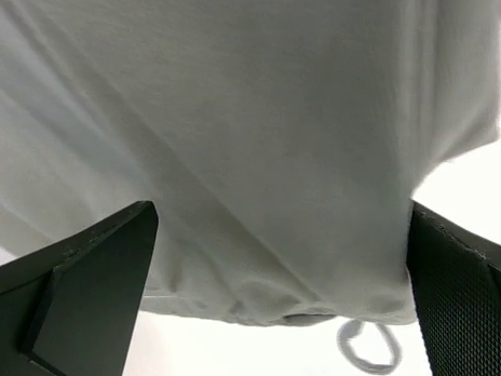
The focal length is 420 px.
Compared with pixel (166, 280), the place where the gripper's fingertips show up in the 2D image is higher.
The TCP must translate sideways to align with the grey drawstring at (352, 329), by 0.065 m to the right.
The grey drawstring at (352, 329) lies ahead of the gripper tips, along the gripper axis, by 0.031 m.
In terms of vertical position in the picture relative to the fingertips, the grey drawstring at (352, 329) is further down.
